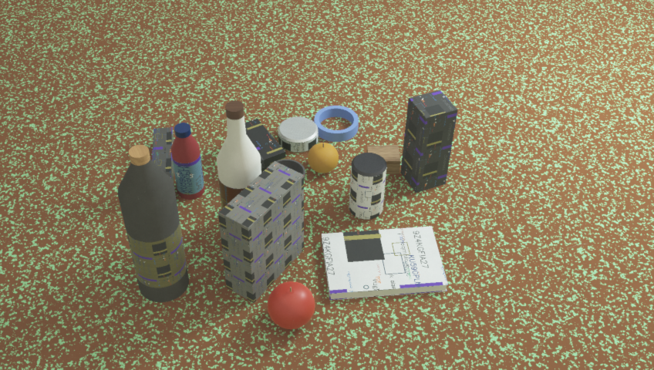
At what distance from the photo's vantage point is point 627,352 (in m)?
1.326

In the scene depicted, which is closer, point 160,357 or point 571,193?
point 160,357

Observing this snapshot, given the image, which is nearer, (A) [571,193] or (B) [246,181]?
(B) [246,181]

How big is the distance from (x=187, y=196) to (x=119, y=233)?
150 mm

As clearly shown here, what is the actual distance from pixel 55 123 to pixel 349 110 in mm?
643

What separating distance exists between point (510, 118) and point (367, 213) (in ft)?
1.526

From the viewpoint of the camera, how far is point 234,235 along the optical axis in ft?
4.238

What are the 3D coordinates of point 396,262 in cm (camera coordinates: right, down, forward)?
(12.6, 14.0, 143.7)

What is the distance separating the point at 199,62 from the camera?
1.908 metres

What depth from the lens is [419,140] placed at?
1514mm

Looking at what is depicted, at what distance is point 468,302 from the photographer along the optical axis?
139.7cm

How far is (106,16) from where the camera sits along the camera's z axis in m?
2.050

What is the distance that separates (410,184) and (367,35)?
1.826 ft

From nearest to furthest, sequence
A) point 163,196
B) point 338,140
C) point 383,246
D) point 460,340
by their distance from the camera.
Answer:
point 163,196, point 460,340, point 383,246, point 338,140

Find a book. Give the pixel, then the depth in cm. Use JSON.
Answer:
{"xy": [382, 263], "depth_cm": 143.5}

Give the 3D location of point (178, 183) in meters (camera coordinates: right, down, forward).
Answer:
(-0.289, -0.002, 1.549)

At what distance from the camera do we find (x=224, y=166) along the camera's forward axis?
4.453ft

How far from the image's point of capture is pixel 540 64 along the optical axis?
1.929 meters
